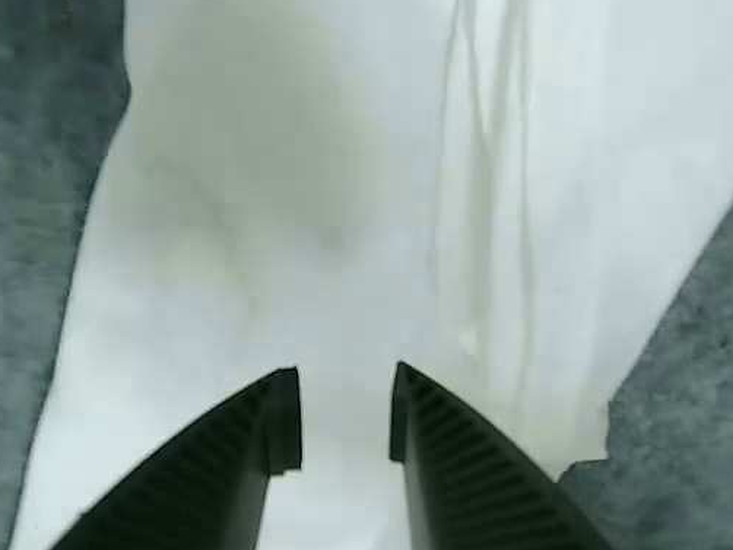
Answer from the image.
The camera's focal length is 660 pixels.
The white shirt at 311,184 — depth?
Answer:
around 6.4 inches
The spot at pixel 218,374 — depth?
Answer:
around 7.2 inches
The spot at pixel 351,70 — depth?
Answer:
around 6.1 inches
